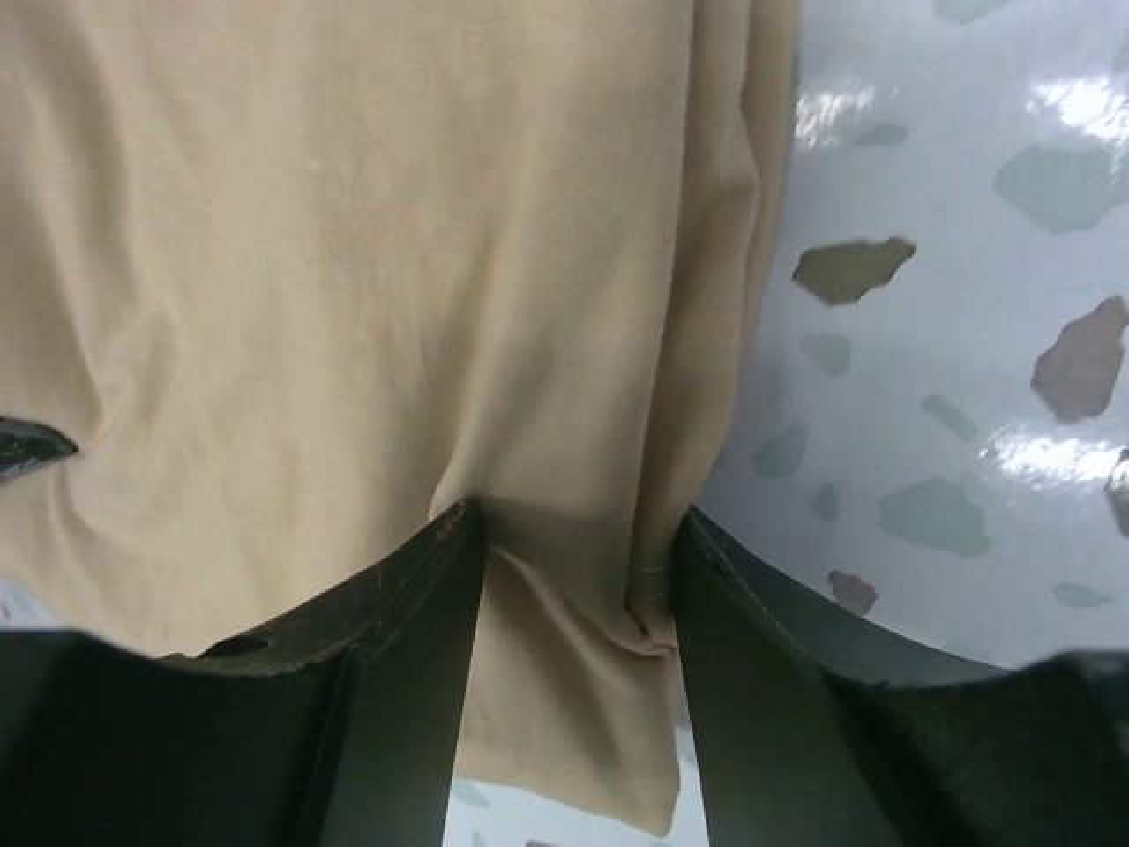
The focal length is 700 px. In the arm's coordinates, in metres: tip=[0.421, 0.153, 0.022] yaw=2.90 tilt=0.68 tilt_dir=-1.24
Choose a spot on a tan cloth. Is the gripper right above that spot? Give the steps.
Tan cloth: at (355, 265)
Where the gripper would land: (572, 517)
Gap right in the image ~ -0.048 m
Gap up in the image ~ 0.051 m
Image right, in the arm's axes = (cos(yaw), sin(yaw)) = (cos(2.90), sin(2.90)) = (-0.971, 0.239)
Image up, in the arm's axes = (-sin(yaw), cos(yaw)) = (-0.239, -0.971)
Move = gap right * image right + gap up * image up = -0.048 * (-0.971, 0.239) + 0.051 * (-0.239, -0.971) = (0.034, -0.061) m
Target = tip + move = (0.421, 0.153) + (0.034, -0.061) = (0.455, 0.092) m
Length of the move = sqrt(0.034**2 + (-0.061)**2) = 0.070 m
Lined up (within 0.02 m)? 0.070 >= 0.02, so no
